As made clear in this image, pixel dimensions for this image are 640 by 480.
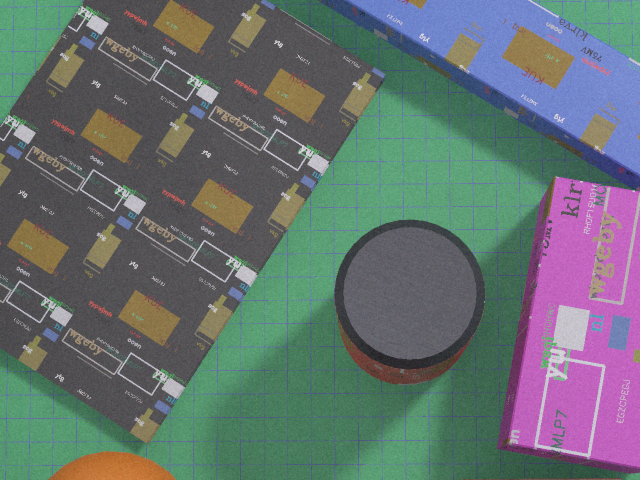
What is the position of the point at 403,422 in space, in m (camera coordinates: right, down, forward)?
(0.041, 0.090, 0.974)

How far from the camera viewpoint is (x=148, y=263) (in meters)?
0.978

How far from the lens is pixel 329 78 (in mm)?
988

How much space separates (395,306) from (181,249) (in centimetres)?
15.8

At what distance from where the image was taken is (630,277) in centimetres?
90.1

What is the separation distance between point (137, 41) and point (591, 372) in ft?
0.936

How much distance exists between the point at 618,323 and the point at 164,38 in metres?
0.272

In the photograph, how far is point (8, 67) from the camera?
1.003m

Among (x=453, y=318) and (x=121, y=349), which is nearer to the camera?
(x=453, y=318)

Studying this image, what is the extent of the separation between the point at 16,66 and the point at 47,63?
0.020m

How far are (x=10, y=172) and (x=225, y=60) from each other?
0.398 ft

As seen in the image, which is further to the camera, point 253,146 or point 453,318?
point 253,146

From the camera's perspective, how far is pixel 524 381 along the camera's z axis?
89.6 centimetres

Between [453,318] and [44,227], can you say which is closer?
[453,318]

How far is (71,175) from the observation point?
38.79 inches

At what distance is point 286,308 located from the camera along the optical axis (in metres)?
0.983

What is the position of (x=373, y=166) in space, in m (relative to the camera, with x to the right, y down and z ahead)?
(0.027, -0.037, 0.992)

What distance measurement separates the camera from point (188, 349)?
0.972 meters

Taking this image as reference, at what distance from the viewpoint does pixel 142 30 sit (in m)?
0.994

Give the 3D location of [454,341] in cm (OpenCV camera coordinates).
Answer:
(5.8, 4.4, 85.7)
